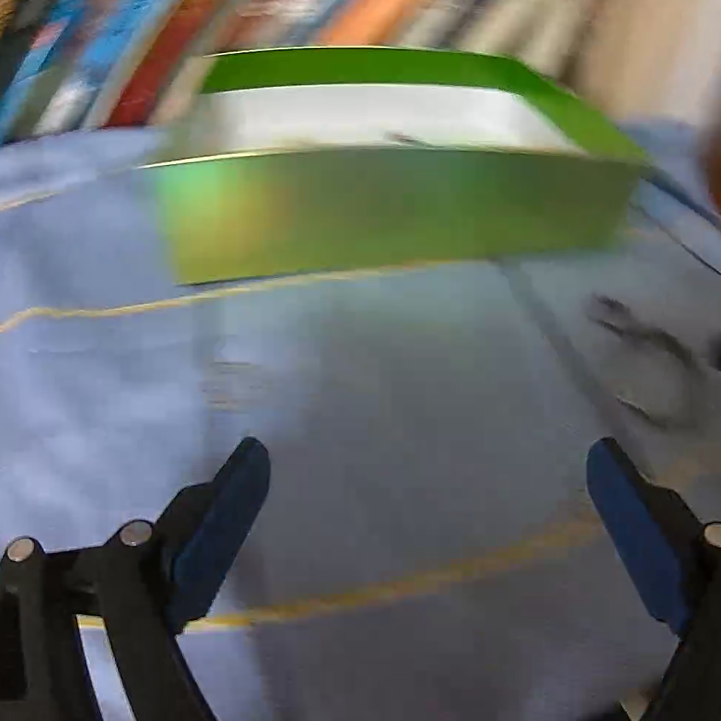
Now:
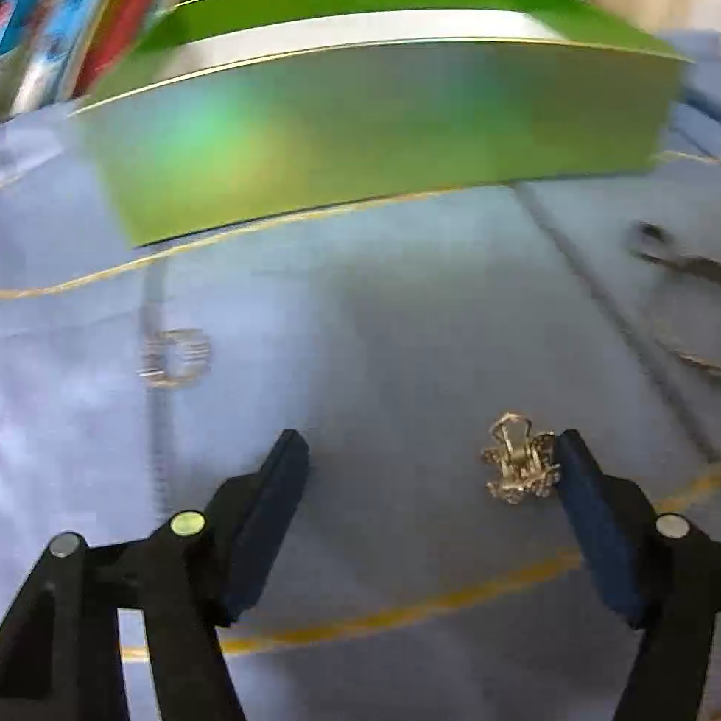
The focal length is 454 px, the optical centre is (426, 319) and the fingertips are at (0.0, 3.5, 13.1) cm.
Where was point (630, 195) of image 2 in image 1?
[595, 271]
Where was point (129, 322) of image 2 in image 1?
[188, 351]
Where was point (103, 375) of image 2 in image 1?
[161, 395]
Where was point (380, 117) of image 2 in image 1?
[400, 205]
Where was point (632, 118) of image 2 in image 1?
[598, 209]
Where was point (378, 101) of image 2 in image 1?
[401, 193]
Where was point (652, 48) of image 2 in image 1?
[618, 153]
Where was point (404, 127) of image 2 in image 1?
[412, 211]
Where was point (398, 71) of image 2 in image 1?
[411, 169]
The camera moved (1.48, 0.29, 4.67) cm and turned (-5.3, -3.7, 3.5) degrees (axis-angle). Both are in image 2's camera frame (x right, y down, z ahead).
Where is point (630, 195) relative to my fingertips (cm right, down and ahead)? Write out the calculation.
Same point in image 1: (595, 271)
Lens distortion: too large to triangulate
Estimated depth ≈ 21.0 cm
Right of the camera ≈ 10.4 cm
Down from the camera ≈ -6.4 cm
From the fingertips = (right, down, depth) - fingertips = (10.4, -6.4, 21.0) - (0.0, 3.5, 13.1) = (10.4, -9.9, 7.9) cm
Would closing now pinch that exact spot? no
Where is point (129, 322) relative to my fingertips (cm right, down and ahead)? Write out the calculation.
Same point in image 1: (188, 351)
Lens distortion: too large to triangulate
Estimated depth ≈ 14.8 cm
Right of the camera ≈ -11.5 cm
Down from the camera ≈ 0.1 cm
From the fingertips = (right, down, depth) - fingertips = (-11.5, 0.1, 14.8) - (0.0, 3.5, 13.1) = (-11.5, -3.4, 1.7) cm
Would closing now pinch that exact spot? no
